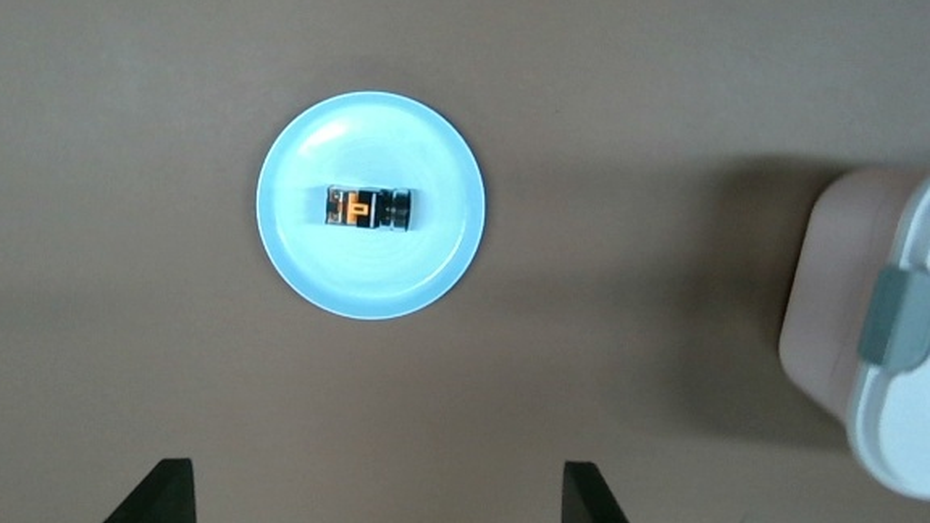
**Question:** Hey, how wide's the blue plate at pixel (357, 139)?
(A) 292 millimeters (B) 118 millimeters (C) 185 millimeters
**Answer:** C

